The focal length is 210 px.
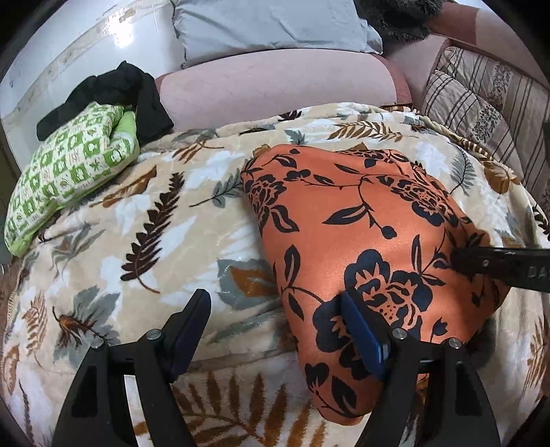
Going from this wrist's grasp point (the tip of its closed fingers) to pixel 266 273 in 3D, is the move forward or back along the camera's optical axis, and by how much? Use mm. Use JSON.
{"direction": "forward", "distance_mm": 68}

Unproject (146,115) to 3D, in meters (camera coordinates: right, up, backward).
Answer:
(-0.300, 0.284, -0.366)

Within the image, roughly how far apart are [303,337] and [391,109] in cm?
60.2

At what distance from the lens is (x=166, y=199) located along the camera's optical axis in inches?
11.18

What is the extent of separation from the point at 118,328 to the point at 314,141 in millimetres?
417

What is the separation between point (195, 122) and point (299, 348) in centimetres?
47.8

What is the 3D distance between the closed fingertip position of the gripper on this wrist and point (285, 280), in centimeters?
1.2

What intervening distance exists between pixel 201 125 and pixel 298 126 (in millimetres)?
217

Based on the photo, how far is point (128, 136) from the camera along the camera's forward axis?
33.1 centimetres

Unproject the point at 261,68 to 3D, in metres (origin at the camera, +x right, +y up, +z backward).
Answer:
(-0.030, 0.397, -0.382)

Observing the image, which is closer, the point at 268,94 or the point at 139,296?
the point at 139,296

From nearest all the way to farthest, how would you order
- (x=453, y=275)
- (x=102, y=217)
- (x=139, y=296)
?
(x=453, y=275), (x=139, y=296), (x=102, y=217)

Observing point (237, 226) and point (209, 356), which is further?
point (237, 226)

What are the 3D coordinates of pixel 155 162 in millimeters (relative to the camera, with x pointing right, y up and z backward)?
(-250, 155, -375)

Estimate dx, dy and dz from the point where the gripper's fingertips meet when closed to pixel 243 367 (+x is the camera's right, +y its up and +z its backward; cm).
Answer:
(-2.3, -6.4, -0.6)

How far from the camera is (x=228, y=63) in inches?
15.12

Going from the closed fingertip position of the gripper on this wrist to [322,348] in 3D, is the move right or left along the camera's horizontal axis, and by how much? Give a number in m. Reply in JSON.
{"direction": "right", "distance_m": 0.026}

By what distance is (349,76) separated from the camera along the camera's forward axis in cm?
40.1

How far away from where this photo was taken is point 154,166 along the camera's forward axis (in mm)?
370

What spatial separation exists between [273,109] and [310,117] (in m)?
0.088

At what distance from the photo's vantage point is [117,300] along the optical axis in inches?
7.25

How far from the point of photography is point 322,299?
0.116 metres

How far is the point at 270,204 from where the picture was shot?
183 mm

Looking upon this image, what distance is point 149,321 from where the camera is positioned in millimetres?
169

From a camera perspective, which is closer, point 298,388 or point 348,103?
point 298,388

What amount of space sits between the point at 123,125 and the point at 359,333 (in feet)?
1.870

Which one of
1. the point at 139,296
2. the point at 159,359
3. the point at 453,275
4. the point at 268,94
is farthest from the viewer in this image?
the point at 268,94
